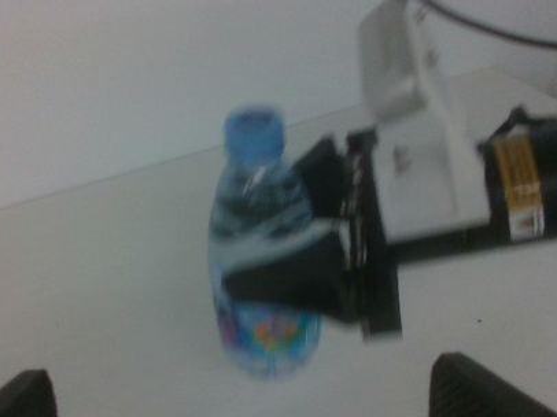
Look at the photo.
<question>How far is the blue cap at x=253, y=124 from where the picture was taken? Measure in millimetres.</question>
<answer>The depth is 334mm.</answer>
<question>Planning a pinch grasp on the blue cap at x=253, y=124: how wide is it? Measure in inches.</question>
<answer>Probably around 1.2in.</answer>
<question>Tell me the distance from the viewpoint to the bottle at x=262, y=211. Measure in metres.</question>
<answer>About 0.332m.</answer>
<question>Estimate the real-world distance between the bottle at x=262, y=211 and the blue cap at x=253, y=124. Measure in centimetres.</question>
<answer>Straight line: 4.8cm.</answer>
